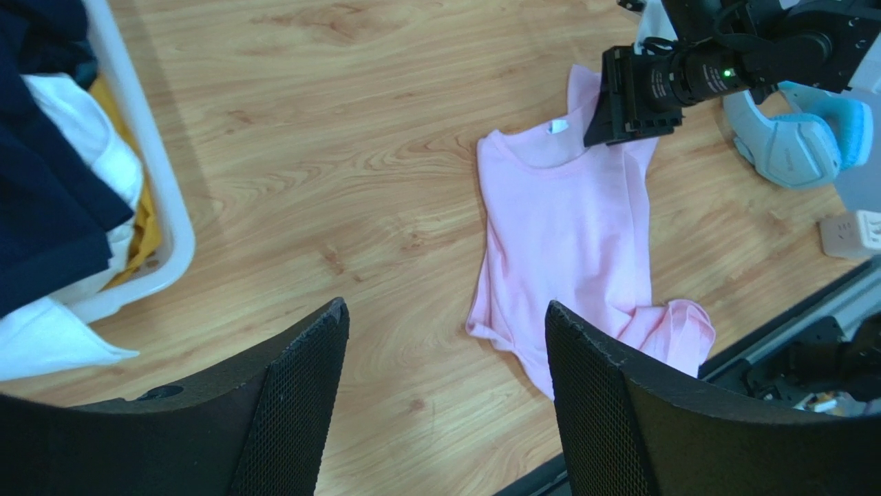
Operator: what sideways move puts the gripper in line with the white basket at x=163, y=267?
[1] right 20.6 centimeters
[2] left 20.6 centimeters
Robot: 2
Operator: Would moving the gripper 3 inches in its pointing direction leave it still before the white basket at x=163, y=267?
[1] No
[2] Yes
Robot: 2
